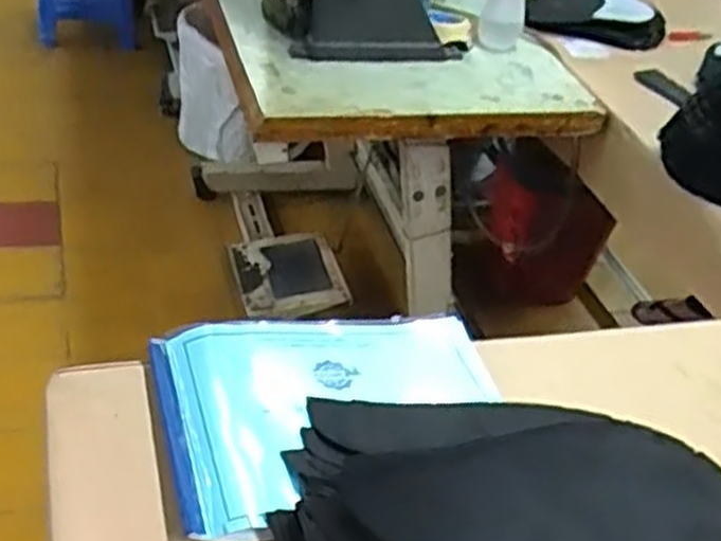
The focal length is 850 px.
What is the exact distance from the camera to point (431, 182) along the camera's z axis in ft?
4.747

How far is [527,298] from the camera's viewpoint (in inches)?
78.78

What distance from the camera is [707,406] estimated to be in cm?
80.6

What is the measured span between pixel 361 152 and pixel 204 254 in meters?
0.458

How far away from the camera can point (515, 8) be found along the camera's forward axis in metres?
1.411

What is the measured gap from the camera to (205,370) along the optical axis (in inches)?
27.82

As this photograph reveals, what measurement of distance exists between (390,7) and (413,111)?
10.10 inches

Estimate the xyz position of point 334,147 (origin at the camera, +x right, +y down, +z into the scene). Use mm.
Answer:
(-70, -296, 2150)

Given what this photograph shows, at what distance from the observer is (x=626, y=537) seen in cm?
52.7

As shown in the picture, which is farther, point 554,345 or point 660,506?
point 554,345

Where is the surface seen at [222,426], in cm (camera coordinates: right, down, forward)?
(-11.0, 12.5, 66.6)

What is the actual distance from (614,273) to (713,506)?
159.1 centimetres

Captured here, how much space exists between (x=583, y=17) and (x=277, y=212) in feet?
3.068

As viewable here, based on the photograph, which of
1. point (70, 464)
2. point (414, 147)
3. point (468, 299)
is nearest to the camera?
point (70, 464)

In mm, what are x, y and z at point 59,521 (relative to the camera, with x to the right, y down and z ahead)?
(-217, 181, 585)

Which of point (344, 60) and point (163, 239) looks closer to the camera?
point (344, 60)

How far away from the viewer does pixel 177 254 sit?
2048mm

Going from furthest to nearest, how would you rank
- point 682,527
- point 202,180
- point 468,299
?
point 202,180 > point 468,299 > point 682,527

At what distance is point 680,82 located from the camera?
1463 mm

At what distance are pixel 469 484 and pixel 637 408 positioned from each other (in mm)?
299

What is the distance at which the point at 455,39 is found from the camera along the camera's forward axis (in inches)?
55.88

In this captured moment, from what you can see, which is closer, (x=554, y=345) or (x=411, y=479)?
(x=411, y=479)

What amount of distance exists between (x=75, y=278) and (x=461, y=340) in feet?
4.360
